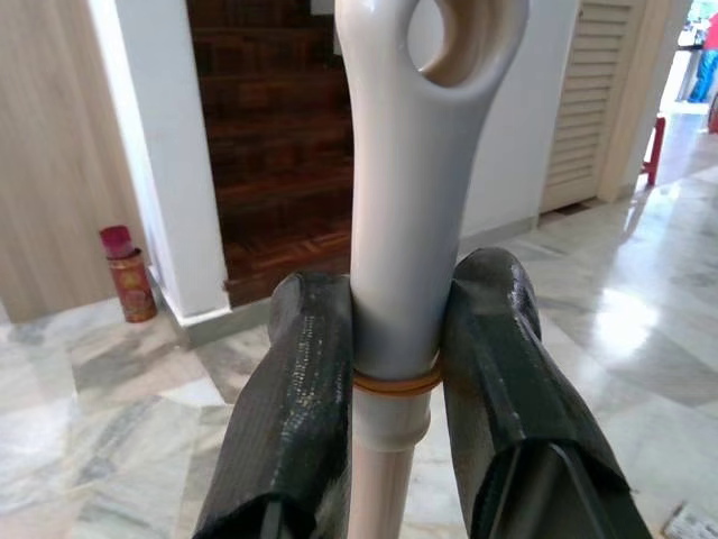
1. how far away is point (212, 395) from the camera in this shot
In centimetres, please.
114.6cm
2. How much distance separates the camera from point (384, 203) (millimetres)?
76mm
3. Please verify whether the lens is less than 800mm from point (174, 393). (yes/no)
no
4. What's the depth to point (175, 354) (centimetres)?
129.0cm
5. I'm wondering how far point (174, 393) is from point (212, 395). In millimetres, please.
100mm
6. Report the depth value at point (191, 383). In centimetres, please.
118.8cm
